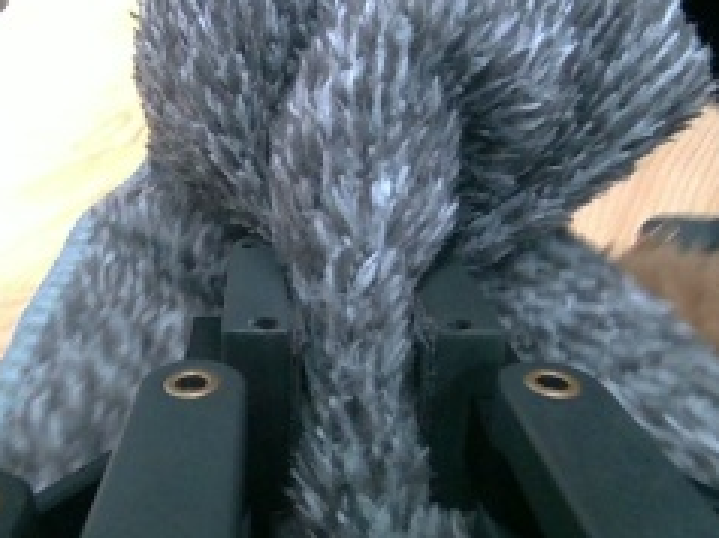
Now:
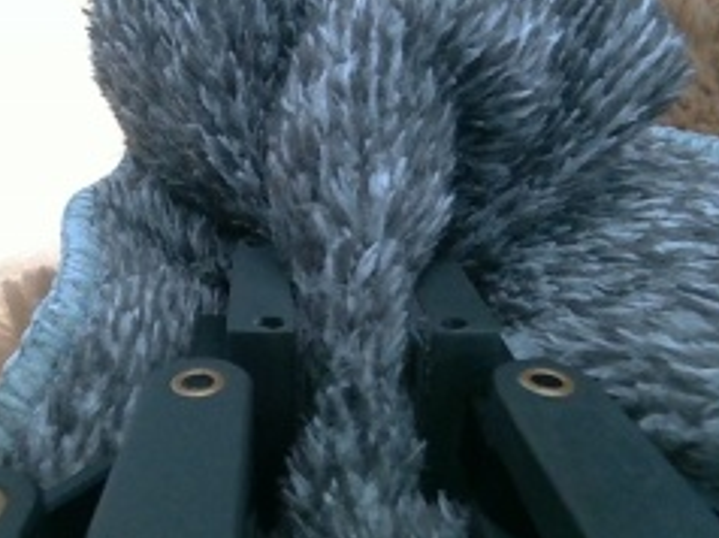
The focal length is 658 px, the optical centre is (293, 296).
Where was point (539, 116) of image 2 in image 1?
moved
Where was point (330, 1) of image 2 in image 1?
moved
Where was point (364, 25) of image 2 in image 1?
moved
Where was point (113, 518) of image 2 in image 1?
on the gripper
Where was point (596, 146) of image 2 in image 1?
moved
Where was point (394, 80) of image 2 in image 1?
moved
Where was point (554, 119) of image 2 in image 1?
moved
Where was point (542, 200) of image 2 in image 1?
moved
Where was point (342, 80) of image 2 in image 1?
moved
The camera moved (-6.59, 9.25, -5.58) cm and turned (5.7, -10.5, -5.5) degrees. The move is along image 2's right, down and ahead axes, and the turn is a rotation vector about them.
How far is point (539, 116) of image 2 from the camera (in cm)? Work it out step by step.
Match in image 1: it moved, so can't triangulate
Estimated depth ≈ 9.4 cm
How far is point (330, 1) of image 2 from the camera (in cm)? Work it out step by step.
Match in image 1: it moved, so can't triangulate
Estimated depth ≈ 9.4 cm
